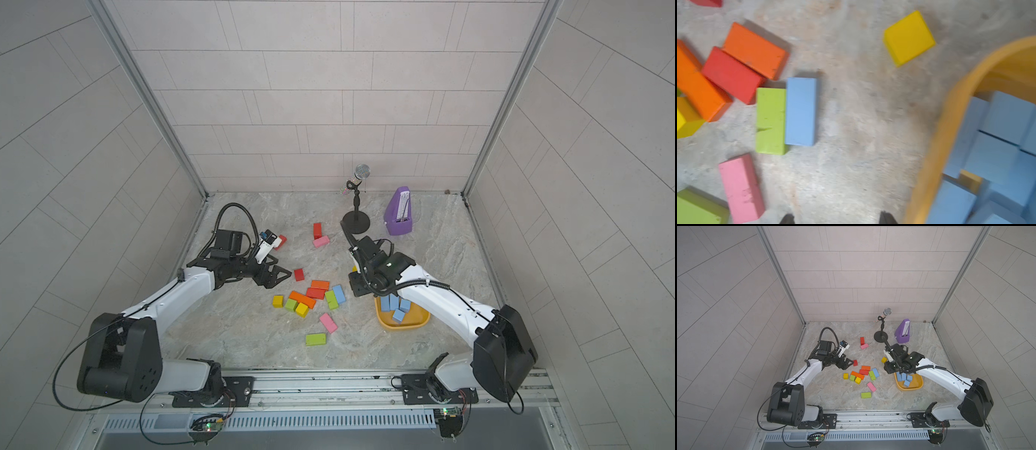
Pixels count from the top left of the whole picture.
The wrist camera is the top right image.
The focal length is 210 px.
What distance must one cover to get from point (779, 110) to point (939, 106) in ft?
0.493

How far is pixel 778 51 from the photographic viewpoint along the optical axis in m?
0.197

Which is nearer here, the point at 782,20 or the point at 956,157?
the point at 956,157

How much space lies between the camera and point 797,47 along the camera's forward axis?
210 millimetres

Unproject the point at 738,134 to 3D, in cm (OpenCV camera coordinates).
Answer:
(-12.7, 2.3, 22.2)

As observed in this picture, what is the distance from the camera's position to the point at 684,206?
0.218 m

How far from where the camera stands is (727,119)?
222 mm

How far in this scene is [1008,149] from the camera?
0.173 m

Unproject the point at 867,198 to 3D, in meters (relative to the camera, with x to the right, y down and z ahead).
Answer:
(0.010, 0.078, 0.217)

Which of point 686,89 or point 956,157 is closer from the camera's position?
point 956,157

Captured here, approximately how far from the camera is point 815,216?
22.3cm

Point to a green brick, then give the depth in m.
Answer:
[770, 120], 0.203 m

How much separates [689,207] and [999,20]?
0.346 metres

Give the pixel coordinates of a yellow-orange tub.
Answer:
(937,145)

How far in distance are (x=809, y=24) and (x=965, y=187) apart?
0.200m

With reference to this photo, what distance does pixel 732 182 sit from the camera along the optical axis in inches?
8.33

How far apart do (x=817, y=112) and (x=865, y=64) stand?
2.53 inches

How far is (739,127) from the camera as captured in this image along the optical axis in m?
0.221

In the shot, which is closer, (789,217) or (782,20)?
(789,217)
